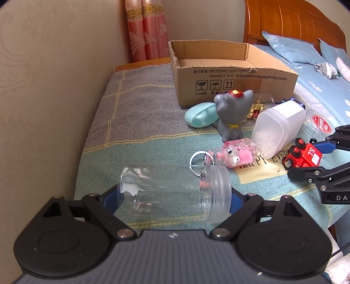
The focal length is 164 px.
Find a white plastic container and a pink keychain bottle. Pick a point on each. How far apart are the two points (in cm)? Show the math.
White plastic container: pixel (278, 129), depth ≈ 16.4 cm
Pink keychain bottle: pixel (236, 153), depth ≈ 18.4 cm
Difference across the image ≈ 5.6 cm
Depth difference = 18.4 − 16.4 = 2.0 cm
Distance = √(difference across the image² + depth difference²) = √(5.6² + 2.0²) = 5.9 cm
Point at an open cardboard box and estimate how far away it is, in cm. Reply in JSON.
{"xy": [229, 72], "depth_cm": 23.3}
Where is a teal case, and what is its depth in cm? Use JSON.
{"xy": [200, 118], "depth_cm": 23.3}
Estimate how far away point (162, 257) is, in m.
0.047
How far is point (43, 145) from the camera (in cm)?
15.7
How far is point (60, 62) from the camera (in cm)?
18.8
